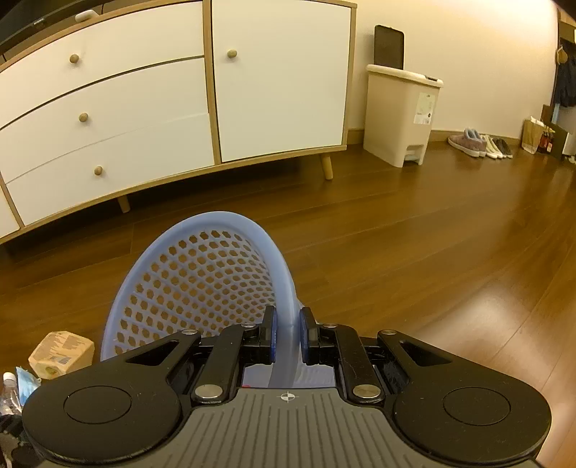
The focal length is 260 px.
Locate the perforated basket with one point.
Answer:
(202, 284)

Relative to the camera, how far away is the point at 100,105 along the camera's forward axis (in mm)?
416

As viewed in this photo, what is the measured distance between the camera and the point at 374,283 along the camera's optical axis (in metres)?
0.496

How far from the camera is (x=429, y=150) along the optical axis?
3.477 ft

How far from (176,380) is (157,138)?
0.611 meters

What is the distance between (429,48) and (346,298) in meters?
1.149

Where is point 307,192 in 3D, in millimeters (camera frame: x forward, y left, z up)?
(745, -73, 154)

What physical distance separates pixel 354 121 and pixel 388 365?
110.3cm

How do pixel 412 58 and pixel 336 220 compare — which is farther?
pixel 412 58

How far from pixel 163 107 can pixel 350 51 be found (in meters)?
0.498

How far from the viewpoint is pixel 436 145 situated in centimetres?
112.5

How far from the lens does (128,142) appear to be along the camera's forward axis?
501 mm

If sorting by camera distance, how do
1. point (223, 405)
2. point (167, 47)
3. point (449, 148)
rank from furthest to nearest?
point (449, 148)
point (167, 47)
point (223, 405)

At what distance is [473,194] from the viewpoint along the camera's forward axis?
2.573ft

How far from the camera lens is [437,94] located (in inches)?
28.63

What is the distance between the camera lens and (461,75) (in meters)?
0.874

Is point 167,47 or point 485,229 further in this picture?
point 485,229

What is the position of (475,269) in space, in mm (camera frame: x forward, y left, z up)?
(518, -481, -60)
